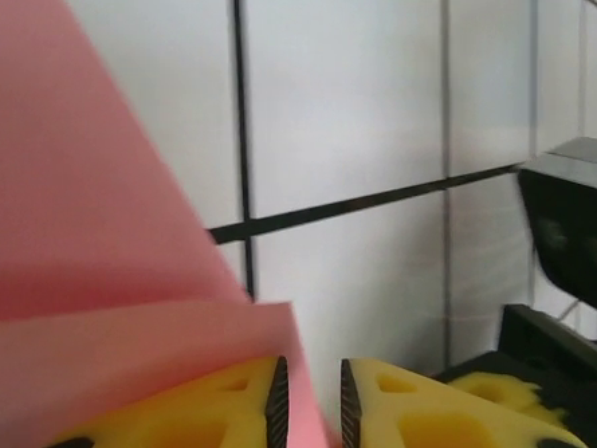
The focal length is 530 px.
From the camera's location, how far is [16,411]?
0.084 m

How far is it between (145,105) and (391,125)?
3.38 inches

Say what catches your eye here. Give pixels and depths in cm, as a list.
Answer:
- paper (16,200): 8.1 cm

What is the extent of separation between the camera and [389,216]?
16.4cm

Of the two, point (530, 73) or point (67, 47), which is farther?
point (530, 73)

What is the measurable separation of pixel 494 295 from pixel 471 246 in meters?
0.038

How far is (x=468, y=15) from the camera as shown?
0.647 feet

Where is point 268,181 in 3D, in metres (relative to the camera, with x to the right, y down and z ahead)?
(-0.007, -0.010, 0.123)

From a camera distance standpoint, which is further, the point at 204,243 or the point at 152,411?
the point at 204,243

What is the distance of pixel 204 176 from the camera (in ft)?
0.356

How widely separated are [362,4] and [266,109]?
0.163 ft

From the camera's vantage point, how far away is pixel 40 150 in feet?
0.273

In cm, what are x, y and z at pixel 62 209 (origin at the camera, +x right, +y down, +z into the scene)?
(-3.8, -0.2, 8.7)

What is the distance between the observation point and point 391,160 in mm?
162

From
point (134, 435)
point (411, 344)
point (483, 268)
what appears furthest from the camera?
point (483, 268)

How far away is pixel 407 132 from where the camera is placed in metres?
0.168

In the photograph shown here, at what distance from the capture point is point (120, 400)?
3.71 inches

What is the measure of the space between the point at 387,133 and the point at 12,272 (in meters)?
0.111
